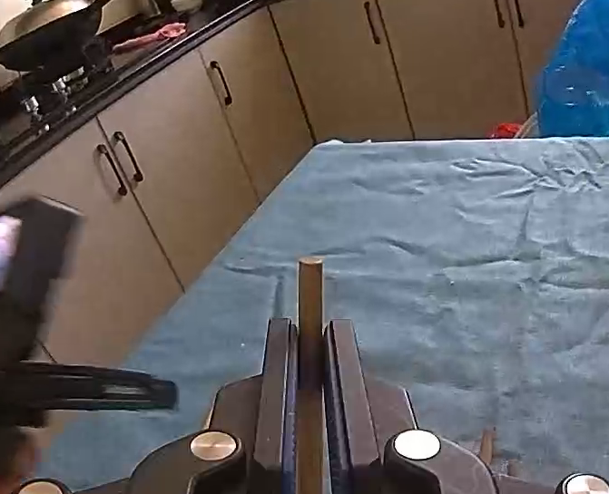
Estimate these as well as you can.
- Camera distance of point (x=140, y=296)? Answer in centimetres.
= 126.6
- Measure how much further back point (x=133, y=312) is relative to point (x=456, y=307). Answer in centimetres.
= 84.6
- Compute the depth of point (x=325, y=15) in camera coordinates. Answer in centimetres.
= 154.7
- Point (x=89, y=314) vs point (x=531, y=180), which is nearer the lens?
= point (x=531, y=180)
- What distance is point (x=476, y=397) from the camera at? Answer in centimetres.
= 33.1
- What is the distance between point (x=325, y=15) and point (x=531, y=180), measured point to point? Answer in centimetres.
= 123.3
